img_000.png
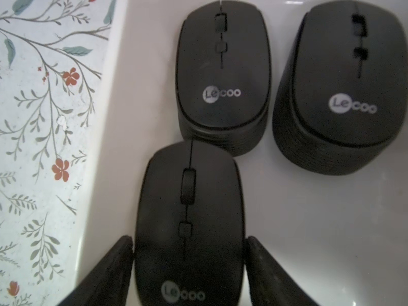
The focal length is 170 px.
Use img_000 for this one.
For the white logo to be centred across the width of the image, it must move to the left.
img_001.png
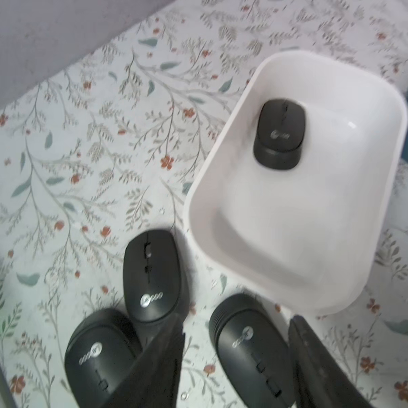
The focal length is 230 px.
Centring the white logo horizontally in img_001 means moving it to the right.
